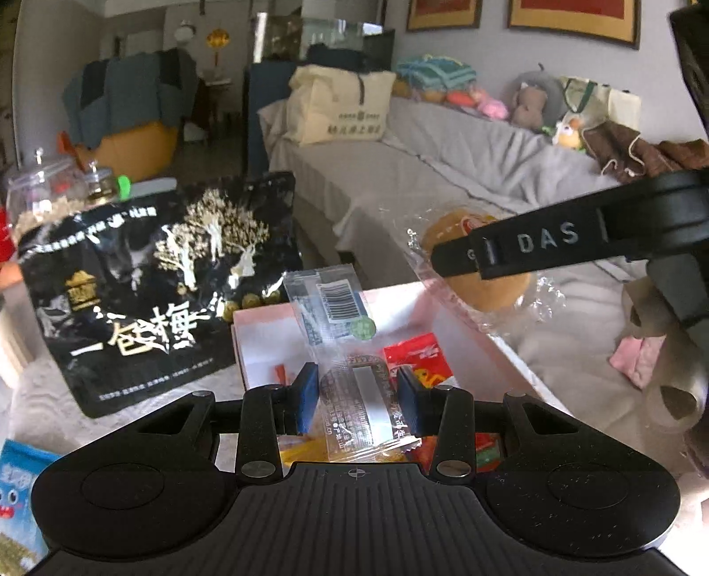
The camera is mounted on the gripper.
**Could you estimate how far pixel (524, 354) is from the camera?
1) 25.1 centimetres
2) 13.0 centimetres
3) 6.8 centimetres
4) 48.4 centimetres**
4

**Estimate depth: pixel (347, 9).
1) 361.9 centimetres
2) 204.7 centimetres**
2

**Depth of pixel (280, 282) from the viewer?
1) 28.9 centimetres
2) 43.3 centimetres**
1

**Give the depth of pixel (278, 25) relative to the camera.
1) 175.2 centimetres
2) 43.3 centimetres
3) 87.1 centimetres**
1

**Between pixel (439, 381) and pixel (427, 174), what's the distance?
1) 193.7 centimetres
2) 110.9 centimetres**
2

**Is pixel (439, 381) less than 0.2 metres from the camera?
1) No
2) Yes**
1

